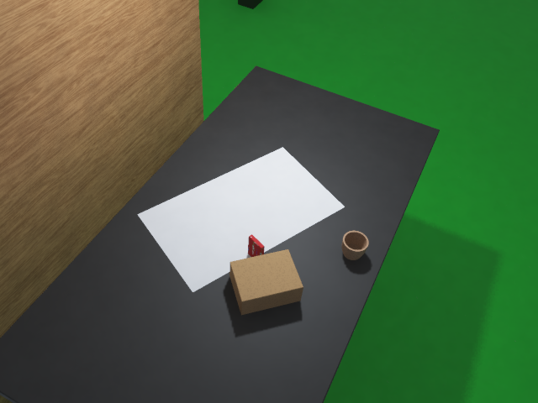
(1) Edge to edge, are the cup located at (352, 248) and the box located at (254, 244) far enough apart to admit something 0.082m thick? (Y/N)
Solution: Y
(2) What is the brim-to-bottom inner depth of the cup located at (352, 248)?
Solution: 0.035m
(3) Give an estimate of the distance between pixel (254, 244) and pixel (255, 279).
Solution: 0.079m
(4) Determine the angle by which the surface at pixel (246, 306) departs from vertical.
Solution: 0°
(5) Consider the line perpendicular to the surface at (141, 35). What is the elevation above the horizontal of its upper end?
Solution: 0°
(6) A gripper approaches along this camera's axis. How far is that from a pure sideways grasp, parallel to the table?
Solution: 49°
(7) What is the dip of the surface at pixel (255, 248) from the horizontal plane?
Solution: 89°
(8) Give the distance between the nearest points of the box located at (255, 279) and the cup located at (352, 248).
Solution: 0.116m
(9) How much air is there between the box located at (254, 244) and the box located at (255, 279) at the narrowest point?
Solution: 0.008m
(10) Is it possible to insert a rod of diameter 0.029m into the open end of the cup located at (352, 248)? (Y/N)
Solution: Y
